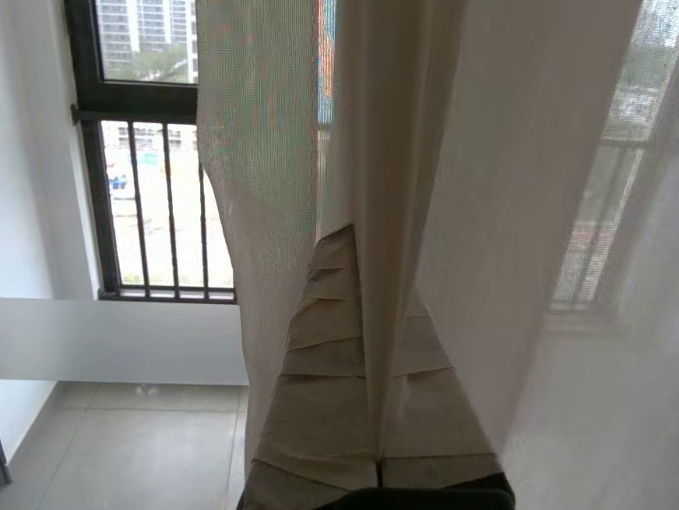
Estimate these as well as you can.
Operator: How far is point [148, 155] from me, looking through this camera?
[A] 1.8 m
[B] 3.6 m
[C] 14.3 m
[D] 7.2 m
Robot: A
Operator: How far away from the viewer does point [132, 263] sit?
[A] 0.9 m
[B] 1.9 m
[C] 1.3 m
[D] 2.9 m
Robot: B
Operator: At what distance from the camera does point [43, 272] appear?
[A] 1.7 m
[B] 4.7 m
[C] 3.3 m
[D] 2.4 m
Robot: A
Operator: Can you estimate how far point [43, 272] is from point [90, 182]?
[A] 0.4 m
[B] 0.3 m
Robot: A
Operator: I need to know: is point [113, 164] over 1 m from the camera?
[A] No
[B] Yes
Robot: B
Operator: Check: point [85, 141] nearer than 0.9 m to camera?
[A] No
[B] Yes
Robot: A
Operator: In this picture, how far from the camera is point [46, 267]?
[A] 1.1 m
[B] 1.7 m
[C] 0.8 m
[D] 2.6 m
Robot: B
